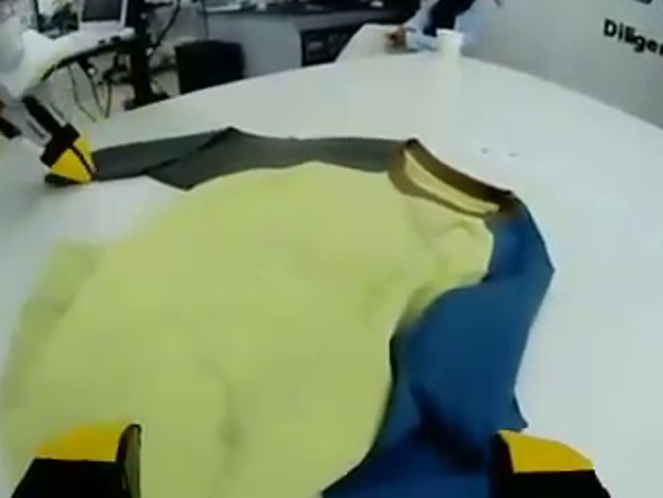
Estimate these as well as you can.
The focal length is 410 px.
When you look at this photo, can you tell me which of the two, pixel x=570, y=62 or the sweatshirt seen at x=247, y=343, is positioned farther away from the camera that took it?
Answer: Pixel x=570, y=62.
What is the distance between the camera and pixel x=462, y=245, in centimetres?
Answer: Approximately 27.8 centimetres.
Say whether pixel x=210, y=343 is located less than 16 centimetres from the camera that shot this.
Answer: No.
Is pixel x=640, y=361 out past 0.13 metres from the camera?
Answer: Yes.
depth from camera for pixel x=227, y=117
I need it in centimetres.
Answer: Approximately 55.3 centimetres.
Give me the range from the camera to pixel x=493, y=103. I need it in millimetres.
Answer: Approximately 649 millimetres.
